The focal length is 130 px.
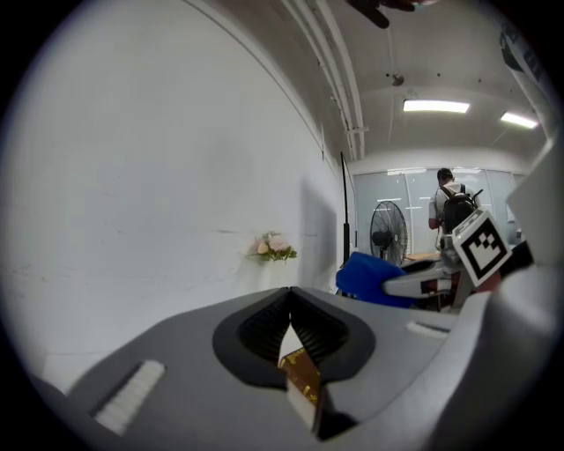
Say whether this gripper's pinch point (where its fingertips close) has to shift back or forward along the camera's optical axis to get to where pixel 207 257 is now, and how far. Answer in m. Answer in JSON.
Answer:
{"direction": "forward", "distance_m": 0.268}

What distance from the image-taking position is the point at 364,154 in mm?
2268

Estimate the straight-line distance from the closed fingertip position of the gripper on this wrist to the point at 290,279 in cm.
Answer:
75.3

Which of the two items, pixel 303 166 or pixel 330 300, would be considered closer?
pixel 330 300

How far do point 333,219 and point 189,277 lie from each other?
6.114 ft

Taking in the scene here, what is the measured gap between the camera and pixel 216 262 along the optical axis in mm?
403

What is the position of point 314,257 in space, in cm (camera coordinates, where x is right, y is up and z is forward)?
(28.4, -29.9, 116.4)

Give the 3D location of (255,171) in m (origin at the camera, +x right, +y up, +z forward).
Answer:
(-0.124, 0.241, 0.568)

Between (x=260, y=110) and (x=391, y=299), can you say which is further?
(x=260, y=110)

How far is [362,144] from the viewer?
195.2 cm

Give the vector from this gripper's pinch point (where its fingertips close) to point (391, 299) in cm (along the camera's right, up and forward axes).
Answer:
(15.2, -5.7, 3.7)

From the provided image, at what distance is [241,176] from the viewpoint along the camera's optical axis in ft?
1.645

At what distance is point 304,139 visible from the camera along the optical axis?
1074 millimetres

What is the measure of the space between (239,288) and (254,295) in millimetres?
448

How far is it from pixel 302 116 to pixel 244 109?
82.5cm

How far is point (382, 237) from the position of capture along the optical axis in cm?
119.2

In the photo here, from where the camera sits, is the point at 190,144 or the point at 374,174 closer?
the point at 190,144

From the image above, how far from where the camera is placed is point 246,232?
521 millimetres

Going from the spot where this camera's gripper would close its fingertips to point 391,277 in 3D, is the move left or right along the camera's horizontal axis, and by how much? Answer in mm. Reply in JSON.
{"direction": "right", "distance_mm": 162}

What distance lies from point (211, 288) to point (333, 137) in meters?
3.040

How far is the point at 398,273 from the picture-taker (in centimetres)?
16.3

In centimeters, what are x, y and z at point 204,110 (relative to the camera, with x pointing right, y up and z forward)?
(-27.5, 40.1, 33.9)

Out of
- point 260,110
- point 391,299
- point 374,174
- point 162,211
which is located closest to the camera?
point 391,299

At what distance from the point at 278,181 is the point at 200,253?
1.776 ft

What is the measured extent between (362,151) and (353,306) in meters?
2.969

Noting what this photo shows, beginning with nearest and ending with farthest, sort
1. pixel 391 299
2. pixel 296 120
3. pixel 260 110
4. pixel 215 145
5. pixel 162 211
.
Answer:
pixel 391 299
pixel 162 211
pixel 215 145
pixel 260 110
pixel 296 120

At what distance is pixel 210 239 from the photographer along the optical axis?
39.1cm
